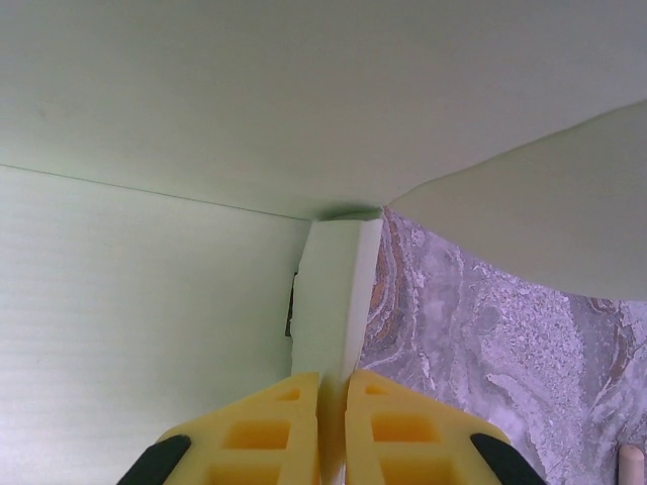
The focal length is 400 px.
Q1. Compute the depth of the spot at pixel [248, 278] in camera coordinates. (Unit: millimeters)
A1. 118 millimeters

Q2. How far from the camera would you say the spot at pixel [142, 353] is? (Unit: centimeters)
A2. 10.6 centimeters

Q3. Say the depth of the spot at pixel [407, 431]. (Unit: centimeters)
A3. 7.2 centimeters

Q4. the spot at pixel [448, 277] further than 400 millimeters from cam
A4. no

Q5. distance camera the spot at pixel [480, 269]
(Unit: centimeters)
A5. 15.9 centimeters

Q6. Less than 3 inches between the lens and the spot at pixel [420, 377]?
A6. no

